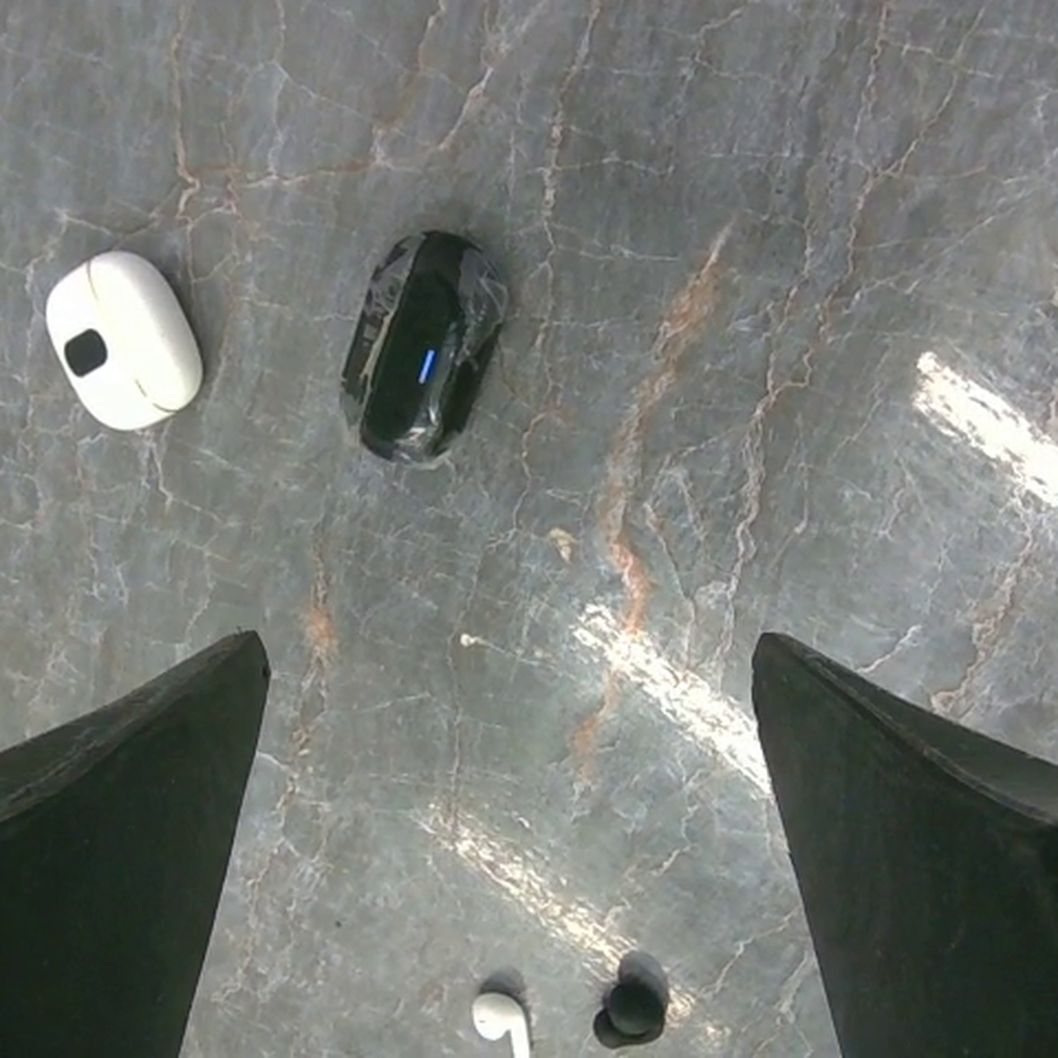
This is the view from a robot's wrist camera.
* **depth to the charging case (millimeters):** 267
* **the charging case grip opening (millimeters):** 43
